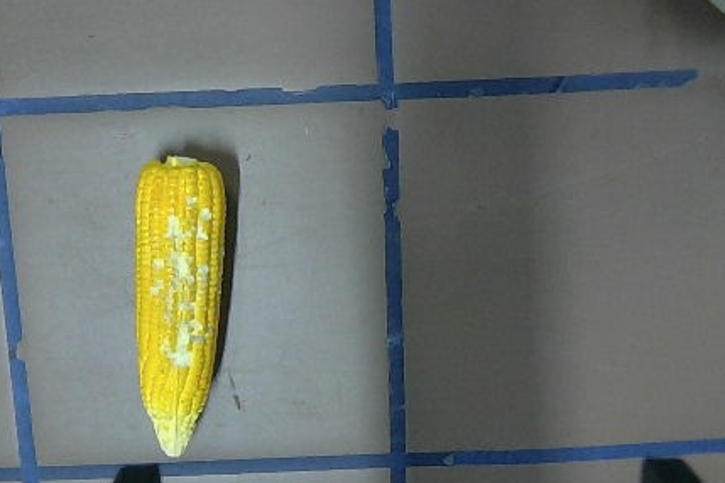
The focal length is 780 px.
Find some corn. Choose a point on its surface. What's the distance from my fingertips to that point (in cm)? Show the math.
Where the fingertips would meet: pixel (394, 481), depth ≈ 16.0 cm
Corn: pixel (181, 189), depth ≈ 43.8 cm
Ahead = object depth - fingertip depth = 43.8 - 16.0 = 27.8 cm
Right of the fingertips ≈ -9.8 cm
Down from the fingertips ≈ -6.3 cm
Distance = √(ahead² + right² + down²) = √(27.8² + (-9.8)² + (-6.3)²) = 30.1 cm
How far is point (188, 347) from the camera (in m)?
0.45
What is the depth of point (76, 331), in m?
0.50
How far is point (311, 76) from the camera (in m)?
0.47
